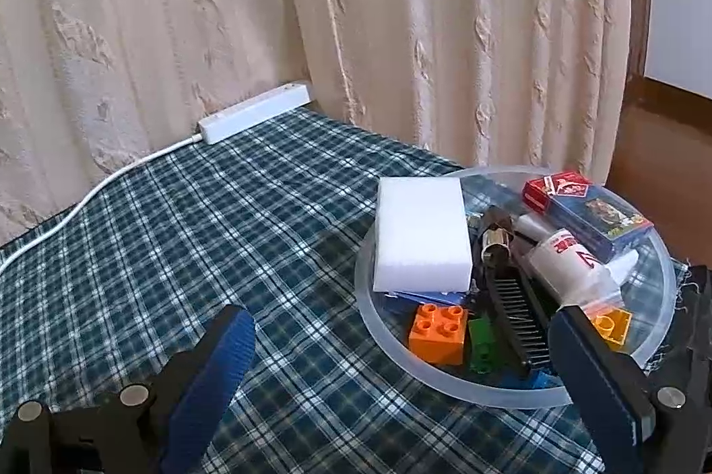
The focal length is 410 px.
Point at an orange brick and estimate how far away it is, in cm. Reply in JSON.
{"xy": [438, 334], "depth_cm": 22.6}
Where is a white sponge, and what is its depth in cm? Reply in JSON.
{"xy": [423, 236], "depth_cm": 25.4}
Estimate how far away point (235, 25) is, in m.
0.527
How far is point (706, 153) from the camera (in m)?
1.696
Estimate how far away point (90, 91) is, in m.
0.408
